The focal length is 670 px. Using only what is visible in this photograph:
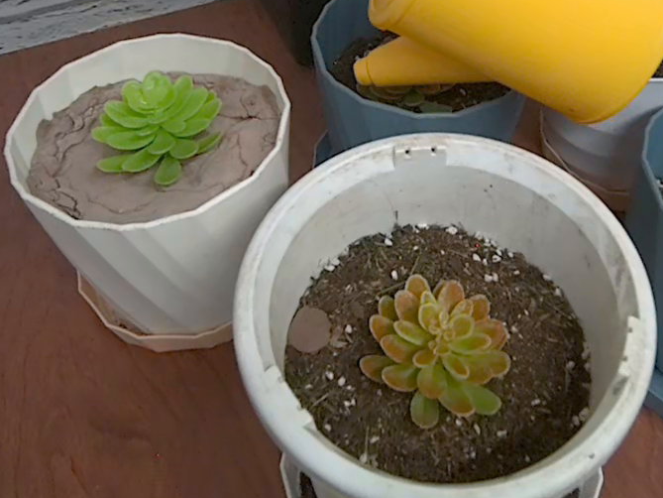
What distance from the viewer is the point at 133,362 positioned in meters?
0.429

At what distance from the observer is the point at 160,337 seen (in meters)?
0.418

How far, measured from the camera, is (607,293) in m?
0.278

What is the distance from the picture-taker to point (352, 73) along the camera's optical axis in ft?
1.426

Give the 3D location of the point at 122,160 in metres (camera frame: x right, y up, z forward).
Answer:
(-0.103, 0.045, 0.365)

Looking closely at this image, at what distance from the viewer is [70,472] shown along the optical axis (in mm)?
396

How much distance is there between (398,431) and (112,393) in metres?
0.202

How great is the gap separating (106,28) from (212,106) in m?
0.328

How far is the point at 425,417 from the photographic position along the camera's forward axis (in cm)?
27.9

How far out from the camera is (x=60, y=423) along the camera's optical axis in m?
0.412

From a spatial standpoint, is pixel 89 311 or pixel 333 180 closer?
pixel 333 180

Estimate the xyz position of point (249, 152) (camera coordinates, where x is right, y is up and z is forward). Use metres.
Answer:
(-0.041, 0.050, 0.371)

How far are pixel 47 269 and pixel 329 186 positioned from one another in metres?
0.246

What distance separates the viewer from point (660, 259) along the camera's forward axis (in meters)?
0.317

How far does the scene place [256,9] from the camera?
0.656 meters

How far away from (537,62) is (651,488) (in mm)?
225

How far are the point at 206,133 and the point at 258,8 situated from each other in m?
0.321

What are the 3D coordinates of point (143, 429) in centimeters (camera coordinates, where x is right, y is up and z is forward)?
(-9.7, -8.9, 40.4)

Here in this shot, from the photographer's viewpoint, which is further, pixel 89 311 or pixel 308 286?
pixel 89 311

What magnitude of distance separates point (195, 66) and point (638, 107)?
274mm
